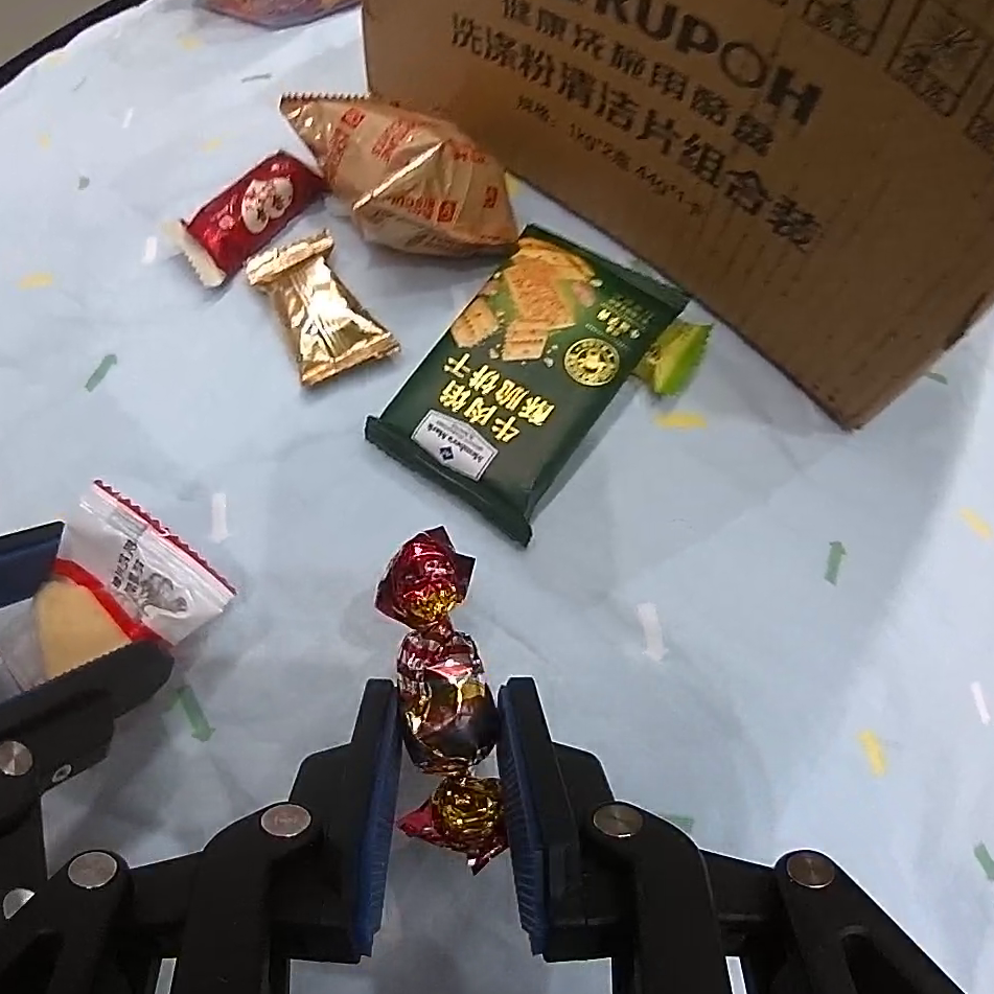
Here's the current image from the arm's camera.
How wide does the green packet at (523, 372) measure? 4.7 centimeters
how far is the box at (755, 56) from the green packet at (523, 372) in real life 10.4 centimeters
